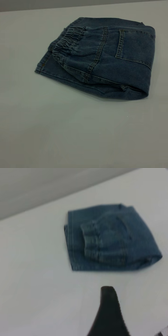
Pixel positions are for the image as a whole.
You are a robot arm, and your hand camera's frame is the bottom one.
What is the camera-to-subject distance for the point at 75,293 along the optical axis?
600 mm

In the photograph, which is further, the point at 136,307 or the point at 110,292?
the point at 136,307

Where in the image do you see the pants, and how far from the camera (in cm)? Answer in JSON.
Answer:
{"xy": [112, 240], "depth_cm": 65.3}

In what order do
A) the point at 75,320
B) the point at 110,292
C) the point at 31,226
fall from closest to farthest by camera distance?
the point at 110,292
the point at 75,320
the point at 31,226

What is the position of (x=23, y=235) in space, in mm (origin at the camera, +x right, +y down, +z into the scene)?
(-203, -58, 723)

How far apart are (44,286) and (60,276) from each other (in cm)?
5.5

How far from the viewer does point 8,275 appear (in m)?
0.628

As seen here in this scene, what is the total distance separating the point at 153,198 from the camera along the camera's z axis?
0.862m

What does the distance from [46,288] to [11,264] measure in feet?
0.458

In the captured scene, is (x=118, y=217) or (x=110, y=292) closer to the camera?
(x=110, y=292)

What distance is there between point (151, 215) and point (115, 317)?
765 millimetres

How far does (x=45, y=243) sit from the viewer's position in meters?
0.703

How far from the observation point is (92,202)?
0.838 meters

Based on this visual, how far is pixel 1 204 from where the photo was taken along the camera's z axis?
0.762 m

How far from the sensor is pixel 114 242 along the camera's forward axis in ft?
2.135

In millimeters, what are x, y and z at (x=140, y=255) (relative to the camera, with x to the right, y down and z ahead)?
(162, 11, 625)

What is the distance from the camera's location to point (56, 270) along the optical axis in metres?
0.643

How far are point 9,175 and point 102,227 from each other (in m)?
0.347
